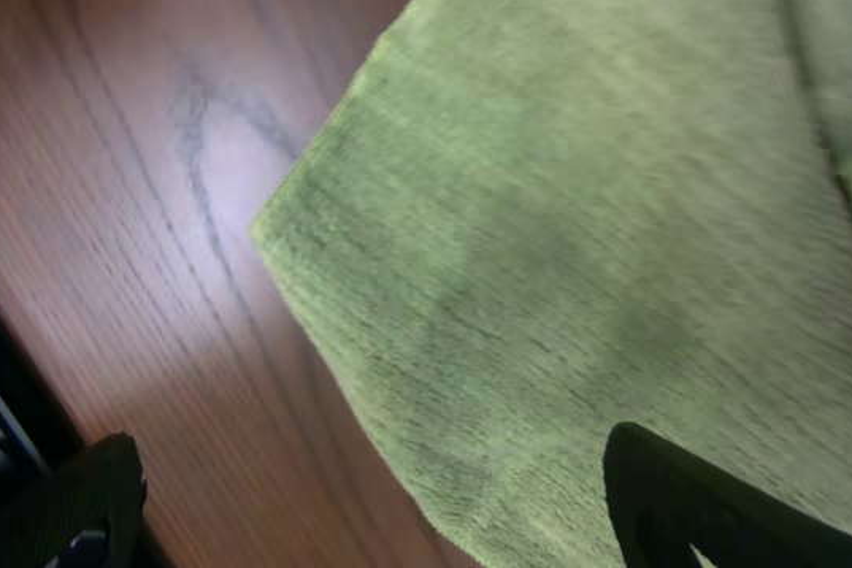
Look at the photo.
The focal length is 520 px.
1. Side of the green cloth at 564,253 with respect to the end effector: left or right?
Pretty sure it's right.
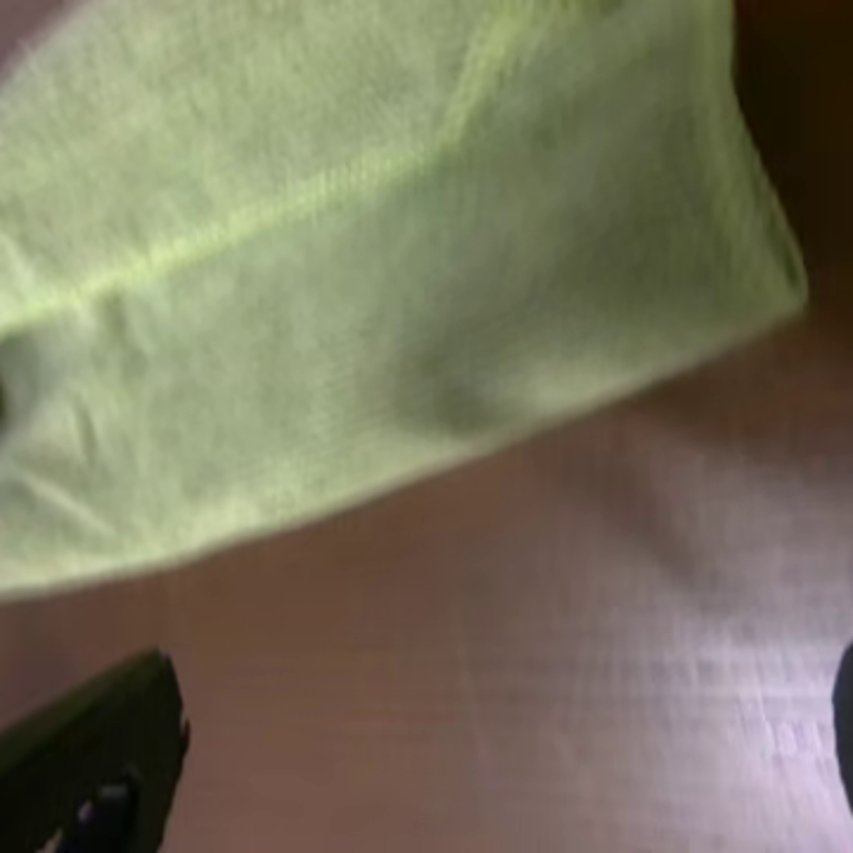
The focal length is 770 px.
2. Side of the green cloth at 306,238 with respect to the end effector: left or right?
Pretty sure it's left.
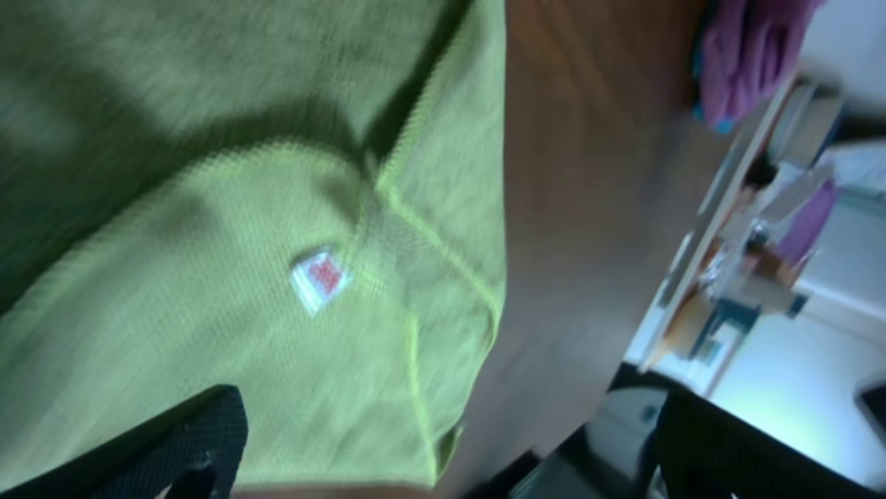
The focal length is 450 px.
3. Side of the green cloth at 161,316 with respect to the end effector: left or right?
Pretty sure it's left.
